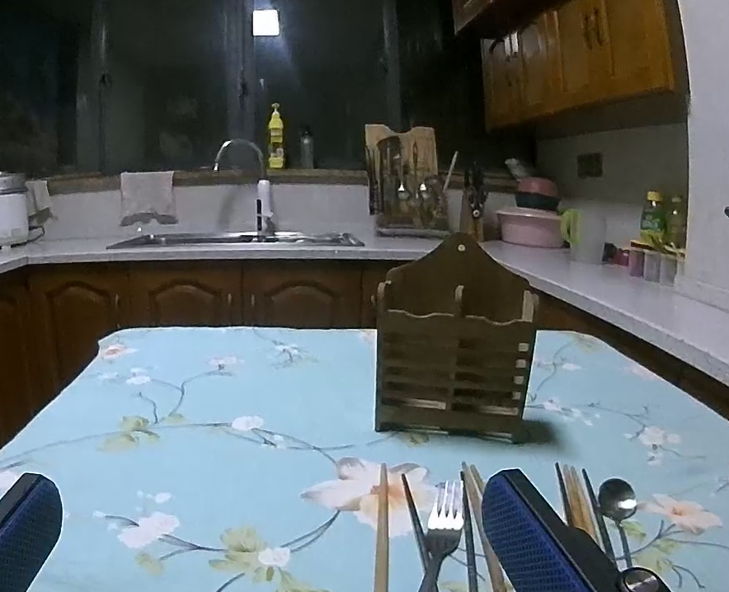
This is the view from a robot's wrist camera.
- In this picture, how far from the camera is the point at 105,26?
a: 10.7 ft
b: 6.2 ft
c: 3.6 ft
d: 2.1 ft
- b
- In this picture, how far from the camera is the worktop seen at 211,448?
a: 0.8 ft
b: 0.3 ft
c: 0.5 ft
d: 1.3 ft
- d
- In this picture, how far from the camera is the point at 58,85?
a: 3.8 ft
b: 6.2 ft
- b
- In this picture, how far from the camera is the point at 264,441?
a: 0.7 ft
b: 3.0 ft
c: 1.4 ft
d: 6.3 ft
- c
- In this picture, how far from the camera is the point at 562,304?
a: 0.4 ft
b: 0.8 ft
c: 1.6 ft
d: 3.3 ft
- d
